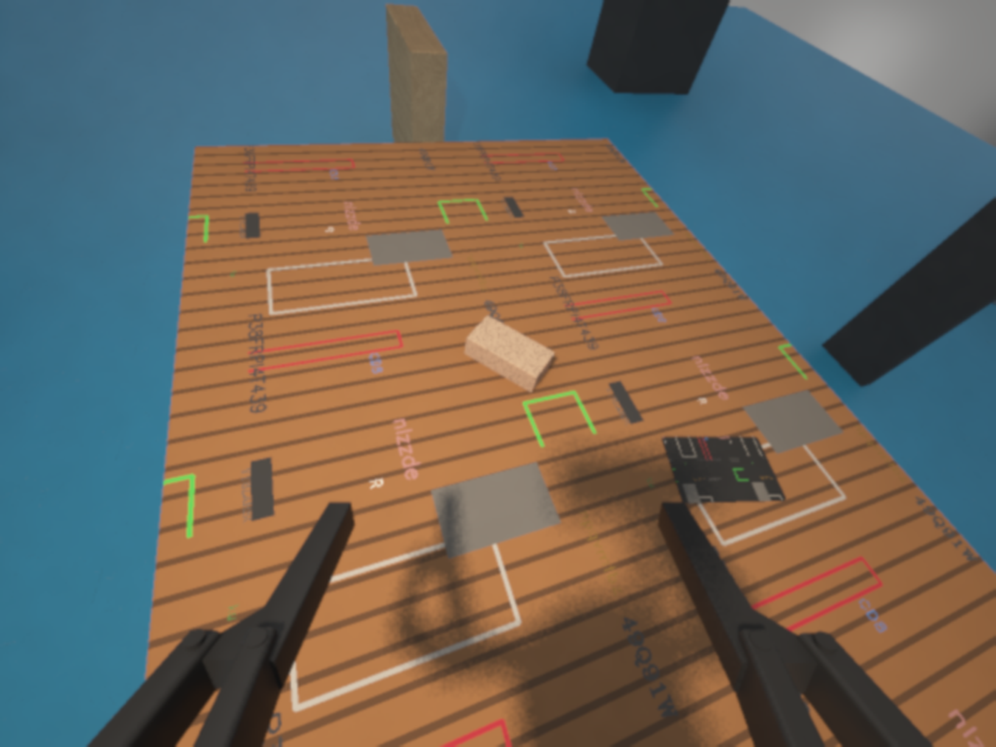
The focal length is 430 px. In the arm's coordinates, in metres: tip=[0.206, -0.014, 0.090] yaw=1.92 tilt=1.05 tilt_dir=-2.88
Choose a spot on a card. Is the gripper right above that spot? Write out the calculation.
Card: at (721, 469)
Where the gripper would land, going straight down: (470, 586)
Error right in the picture ~ 0.191 m
Error up in the picture ~ 0.088 m
Picture right, in the arm's axes = (cos(yaw), sin(yaw)) = (cos(1.92), sin(1.92)) = (-0.342, 0.940)
Picture up, in the arm's axes = (-sin(yaw), cos(yaw)) = (-0.940, -0.342)
Move = error right * picture right + error up * picture up = 0.191 * (-0.342, 0.940) + 0.088 * (-0.940, -0.342) = (-0.148, 0.149) m
New position = tip + move = (0.206, -0.014) + (-0.148, 0.149) = (0.058, 0.135) m
Distance to move = sqrt((-0.148)**2 + 0.149**2) = 0.210 m
Lined up (within 0.02 m)? 0.210 >= 0.02, so no
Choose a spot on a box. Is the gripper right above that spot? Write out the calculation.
Box: at (509, 352)
Where the gripper would land, going straight down: (470, 586)
Error right in the picture ~ 0.022 m
Error up in the picture ~ 0.166 m
Picture right, in the arm's axes = (cos(yaw), sin(yaw)) = (cos(1.92), sin(1.92)) = (-0.342, 0.940)
Picture up, in the arm's axes = (-sin(yaw), cos(yaw)) = (-0.940, -0.342)
Move = error right * picture right + error up * picture up = 0.022 * (-0.342, 0.940) + 0.166 * (-0.940, -0.342) = (-0.164, -0.036) m
New position = tip + move = (0.206, -0.014) + (-0.164, -0.036) = (0.042, -0.050) m
Distance to move = sqrt((-0.164)**2 + (-0.036)**2) = 0.168 m
Lined up (within 0.02 m)? 0.168 >= 0.02, so no
